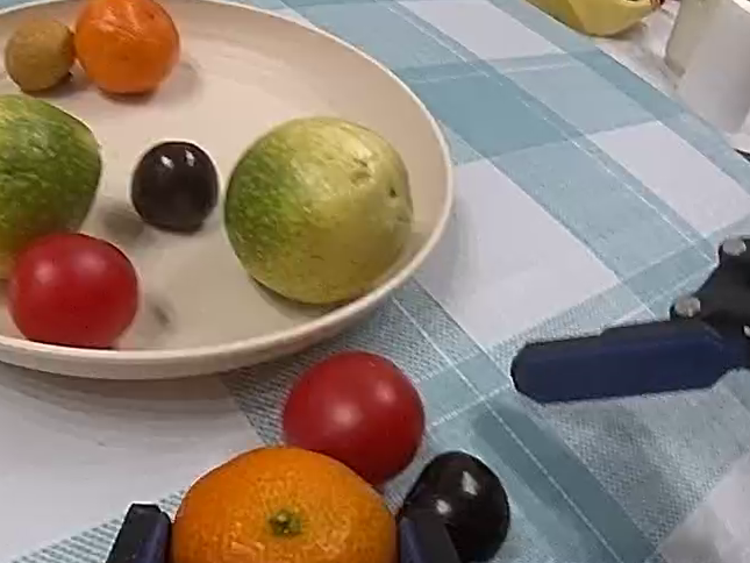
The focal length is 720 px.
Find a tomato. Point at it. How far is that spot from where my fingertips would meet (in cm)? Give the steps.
Where the fingertips would meet: at (281, 526), depth ≈ 13.1 cm
Tomato: at (357, 412), depth ≈ 14.9 cm
Ahead = object depth - fingertip depth = 14.9 - 13.1 = 1.8 cm
Right of the fingertips ≈ 1.6 cm
Down from the fingertips ≈ -2.0 cm
Total distance = sqrt(ahead^2 + right^2 + down^2) = sqrt(1.8^2 + 1.6^2 + (-2.0)^2) = 3.1 cm
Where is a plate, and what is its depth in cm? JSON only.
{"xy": [254, 70], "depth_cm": 27.6}
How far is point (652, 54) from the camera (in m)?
0.671
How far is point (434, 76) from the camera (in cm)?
32.1
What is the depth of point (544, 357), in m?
0.173
